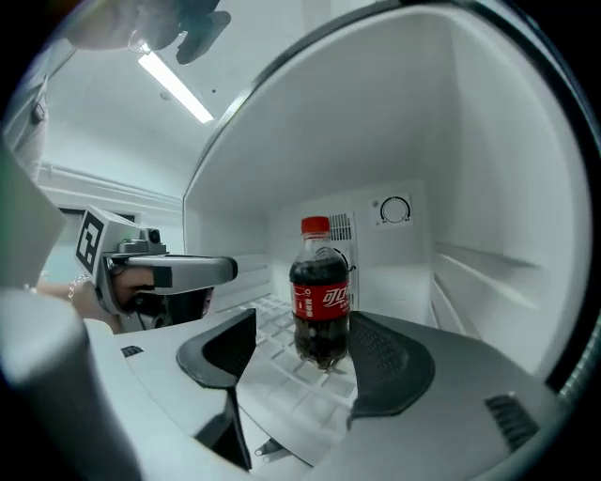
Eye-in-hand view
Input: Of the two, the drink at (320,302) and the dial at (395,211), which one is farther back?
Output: dial
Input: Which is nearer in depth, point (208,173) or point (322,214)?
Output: point (208,173)
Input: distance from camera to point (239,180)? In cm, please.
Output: 18.3
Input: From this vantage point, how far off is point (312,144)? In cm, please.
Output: 12.6
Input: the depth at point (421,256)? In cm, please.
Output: 17.6
